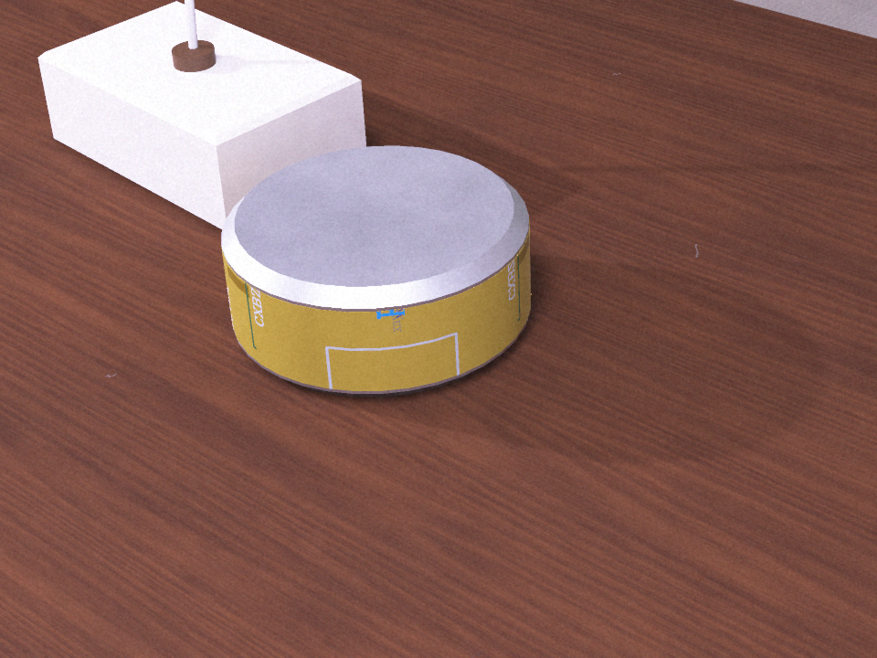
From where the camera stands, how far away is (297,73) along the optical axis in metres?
0.543

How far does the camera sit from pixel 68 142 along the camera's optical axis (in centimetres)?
57.7

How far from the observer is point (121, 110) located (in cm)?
54.1

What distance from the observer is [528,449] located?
1.413 feet

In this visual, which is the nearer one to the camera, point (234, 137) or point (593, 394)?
point (593, 394)

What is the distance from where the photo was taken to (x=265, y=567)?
39.8 cm

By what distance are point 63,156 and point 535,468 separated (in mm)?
235

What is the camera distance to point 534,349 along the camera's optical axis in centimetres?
46.8

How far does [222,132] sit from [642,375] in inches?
5.93

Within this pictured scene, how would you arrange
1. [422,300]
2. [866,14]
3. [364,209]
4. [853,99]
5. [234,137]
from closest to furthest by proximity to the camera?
[422,300] < [364,209] < [234,137] < [853,99] < [866,14]

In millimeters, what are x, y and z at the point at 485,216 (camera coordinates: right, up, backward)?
(13, 31, -460)

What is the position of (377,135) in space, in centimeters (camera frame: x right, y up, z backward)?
(-2.1, 6.6, -57.8)

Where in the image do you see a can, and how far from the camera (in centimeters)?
[378,270], 43.9 centimeters

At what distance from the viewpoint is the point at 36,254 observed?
523 mm

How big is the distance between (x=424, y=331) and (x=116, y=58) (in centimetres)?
18.2

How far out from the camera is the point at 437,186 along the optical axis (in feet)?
1.557

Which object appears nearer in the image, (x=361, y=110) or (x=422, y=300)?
(x=422, y=300)

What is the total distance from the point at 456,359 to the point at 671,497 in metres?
0.071
